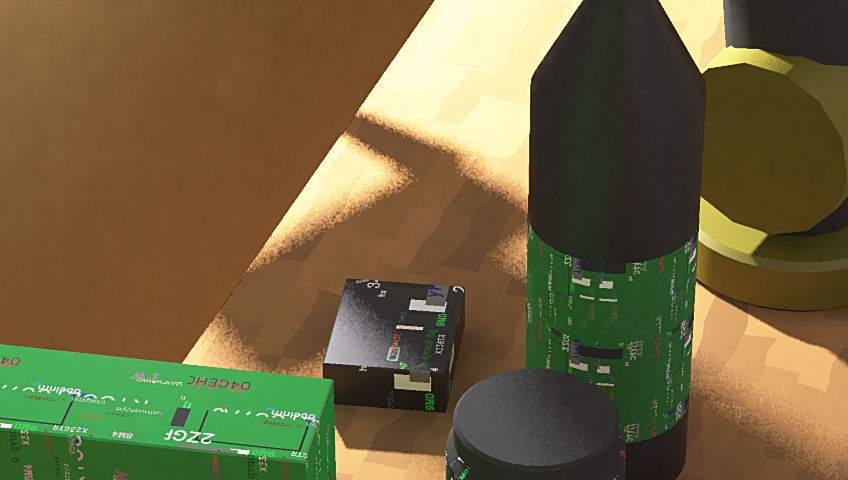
Checking: how far is the spot at pixel [771, 294] from the box located at [395, 345]? In m, please.
0.23
Please report the distance between the lens and the box located at [395, 345]. In m, please.
1.61
Find the depth of the spot at pixel [655, 459]. In m, please.
1.53
Distance from camera to the spot at pixel [771, 294] minus distance to the spot at pixel [532, 78]: what is it? In m, please.
0.23
How far away from the viewer does the spot at pixel [288, 182] sit? In m, please.
2.59
From the camera, how far is the spot at pixel [263, 101]? In m, please.
2.48
What depth does the camera see the spot at pixel [491, 345] at? In m, please.
1.66
